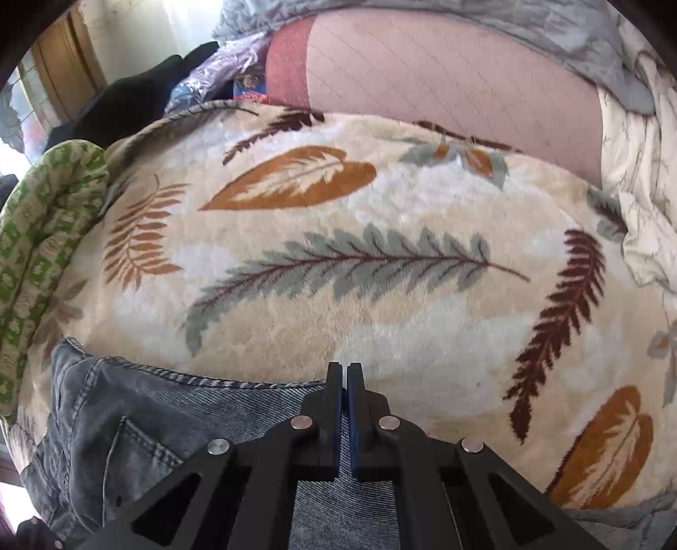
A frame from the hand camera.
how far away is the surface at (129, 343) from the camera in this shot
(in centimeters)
17.3 centimeters.

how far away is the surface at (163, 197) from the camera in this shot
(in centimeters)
27.5 centimeters.

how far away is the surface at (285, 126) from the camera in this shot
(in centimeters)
33.0 centimeters.

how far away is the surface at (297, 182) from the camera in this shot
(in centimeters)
25.3 centimeters.

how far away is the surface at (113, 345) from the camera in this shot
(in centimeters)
17.2 centimeters.

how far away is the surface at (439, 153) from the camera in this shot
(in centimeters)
26.5 centimeters.

